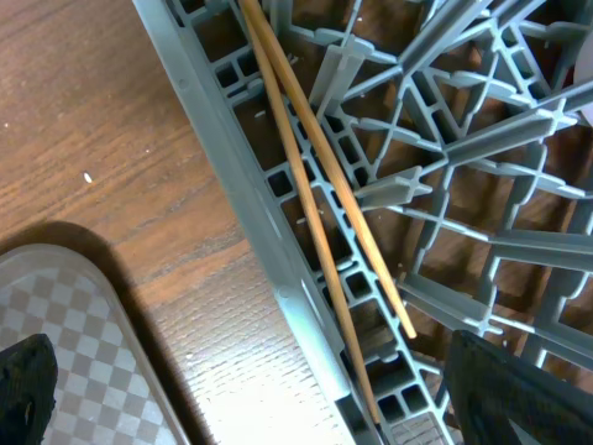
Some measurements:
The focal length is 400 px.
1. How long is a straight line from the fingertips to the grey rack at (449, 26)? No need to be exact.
about 16 cm
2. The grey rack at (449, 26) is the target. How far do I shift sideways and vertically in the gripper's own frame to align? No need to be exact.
right 9 cm, up 8 cm
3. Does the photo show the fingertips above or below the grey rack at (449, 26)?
below
